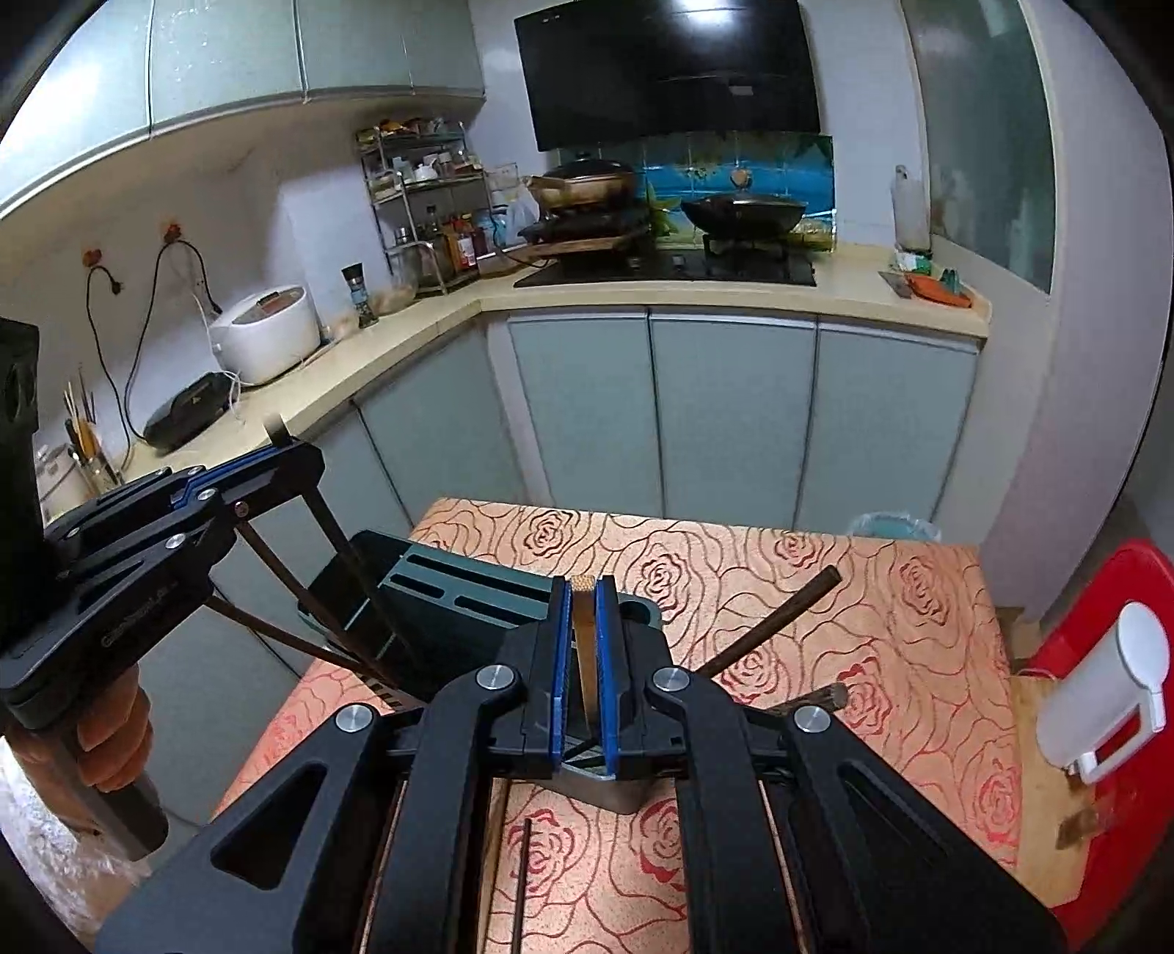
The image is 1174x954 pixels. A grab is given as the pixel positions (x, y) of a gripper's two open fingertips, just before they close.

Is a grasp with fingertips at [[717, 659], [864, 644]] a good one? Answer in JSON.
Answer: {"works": false, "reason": "slips"}

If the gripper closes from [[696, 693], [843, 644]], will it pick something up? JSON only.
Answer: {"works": false, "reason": "slips"}

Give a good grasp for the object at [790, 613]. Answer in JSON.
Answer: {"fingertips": [[760, 603], [779, 665]]}

